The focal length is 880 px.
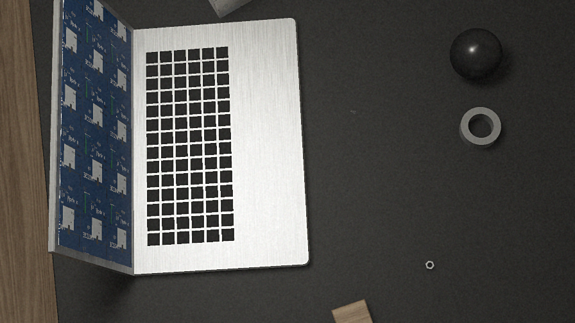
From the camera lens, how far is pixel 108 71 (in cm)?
109.1

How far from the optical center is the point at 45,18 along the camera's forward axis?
1.217m

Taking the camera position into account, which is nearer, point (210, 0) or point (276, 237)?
point (276, 237)

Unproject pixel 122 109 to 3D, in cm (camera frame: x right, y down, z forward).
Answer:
(-21.1, -6.6, 112.3)

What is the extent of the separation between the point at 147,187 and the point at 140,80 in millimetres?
148

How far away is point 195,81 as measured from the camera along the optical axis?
3.813ft

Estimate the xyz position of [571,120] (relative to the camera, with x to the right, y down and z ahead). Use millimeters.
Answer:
(364, -52, 1124)

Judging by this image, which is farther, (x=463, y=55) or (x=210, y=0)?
(x=210, y=0)

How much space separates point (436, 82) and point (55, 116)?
49.3 cm

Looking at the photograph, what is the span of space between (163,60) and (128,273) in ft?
0.949

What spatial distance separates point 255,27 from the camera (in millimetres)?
1177

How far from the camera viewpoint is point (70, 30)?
1001mm

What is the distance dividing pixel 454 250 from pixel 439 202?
64mm

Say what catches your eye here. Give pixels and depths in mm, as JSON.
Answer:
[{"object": "laptop", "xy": [176, 145], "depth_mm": 1143}, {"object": "ball", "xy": [476, 54], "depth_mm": 1089}]

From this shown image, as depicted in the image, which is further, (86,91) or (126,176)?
(126,176)

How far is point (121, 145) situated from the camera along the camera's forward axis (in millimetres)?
1107

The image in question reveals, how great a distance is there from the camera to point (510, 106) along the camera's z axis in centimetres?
113.5

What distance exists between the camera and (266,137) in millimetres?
1136
